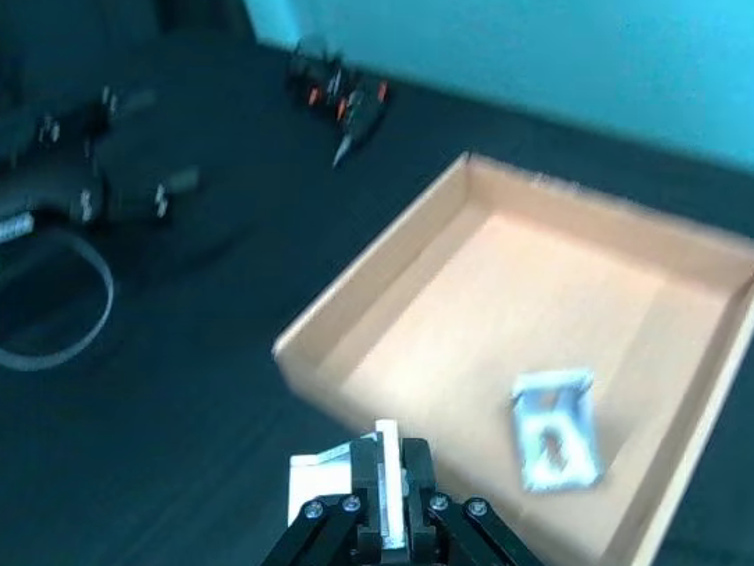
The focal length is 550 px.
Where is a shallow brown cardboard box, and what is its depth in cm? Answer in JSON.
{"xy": [511, 273], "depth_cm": 36.8}
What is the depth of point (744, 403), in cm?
28.3
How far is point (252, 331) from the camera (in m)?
0.370
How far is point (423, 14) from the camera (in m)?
0.859
